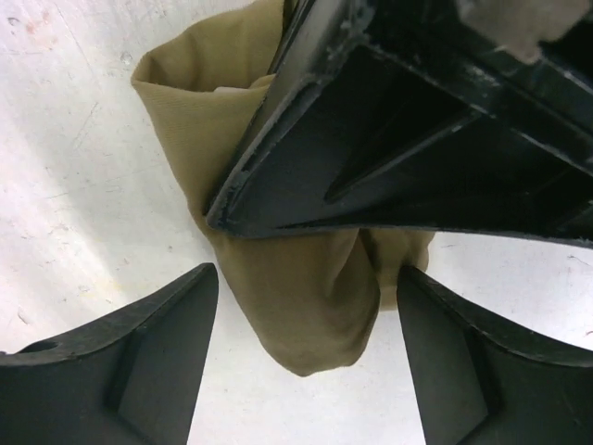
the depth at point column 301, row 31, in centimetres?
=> 7.4 cm.
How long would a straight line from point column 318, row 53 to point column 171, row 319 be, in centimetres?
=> 7.3 cm.
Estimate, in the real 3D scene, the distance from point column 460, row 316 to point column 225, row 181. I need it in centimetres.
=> 6.3 cm.
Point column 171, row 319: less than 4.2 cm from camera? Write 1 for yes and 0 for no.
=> 0
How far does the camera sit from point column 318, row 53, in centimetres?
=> 5.5 cm.
